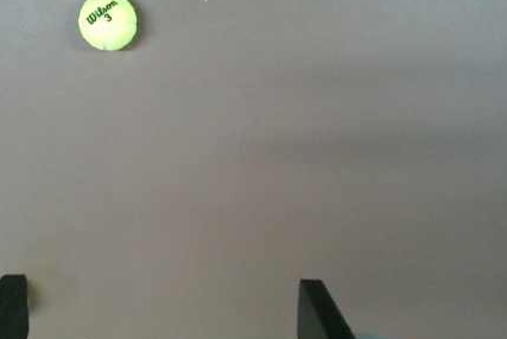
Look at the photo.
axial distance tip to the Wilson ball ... 375 millimeters
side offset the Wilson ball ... left: 89 millimeters
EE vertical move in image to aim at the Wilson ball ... up
